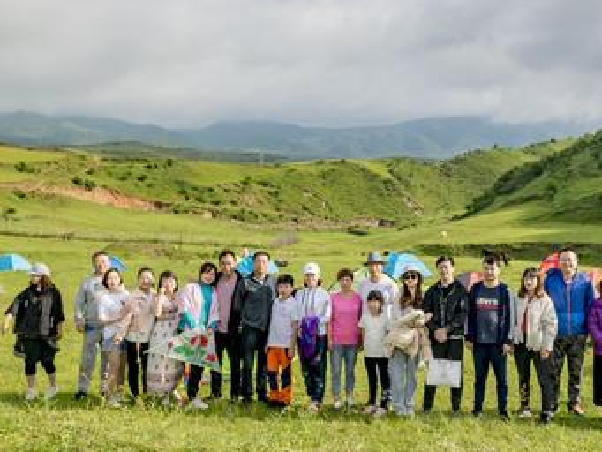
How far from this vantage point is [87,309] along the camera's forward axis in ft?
39.9

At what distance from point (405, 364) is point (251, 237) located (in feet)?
179

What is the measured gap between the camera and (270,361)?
11.7 m

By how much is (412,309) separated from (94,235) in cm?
4773

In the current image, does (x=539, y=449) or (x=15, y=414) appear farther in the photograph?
(x=15, y=414)

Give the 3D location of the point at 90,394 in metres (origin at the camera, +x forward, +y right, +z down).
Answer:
(12.93, -3.59, 2.92)

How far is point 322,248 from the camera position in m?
56.2

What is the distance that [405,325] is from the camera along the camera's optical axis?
1084 centimetres

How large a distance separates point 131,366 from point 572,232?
4646 centimetres

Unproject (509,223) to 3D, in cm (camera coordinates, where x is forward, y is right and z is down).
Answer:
(6586, 2016, -21)

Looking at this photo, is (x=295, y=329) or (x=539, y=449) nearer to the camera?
(x=539, y=449)

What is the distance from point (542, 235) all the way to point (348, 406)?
44.5 meters

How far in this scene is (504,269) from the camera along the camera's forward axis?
33.7 meters

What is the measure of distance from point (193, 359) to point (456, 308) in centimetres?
430

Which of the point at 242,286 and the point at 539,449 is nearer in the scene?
the point at 539,449

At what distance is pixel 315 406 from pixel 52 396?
4516 millimetres

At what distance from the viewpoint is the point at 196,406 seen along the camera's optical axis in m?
11.6

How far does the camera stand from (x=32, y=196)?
2927 inches

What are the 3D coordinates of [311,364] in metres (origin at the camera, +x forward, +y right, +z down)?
(11.60, 0.20, 2.26)

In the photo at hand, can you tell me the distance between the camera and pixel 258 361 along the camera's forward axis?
39.4ft

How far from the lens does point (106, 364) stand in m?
12.1
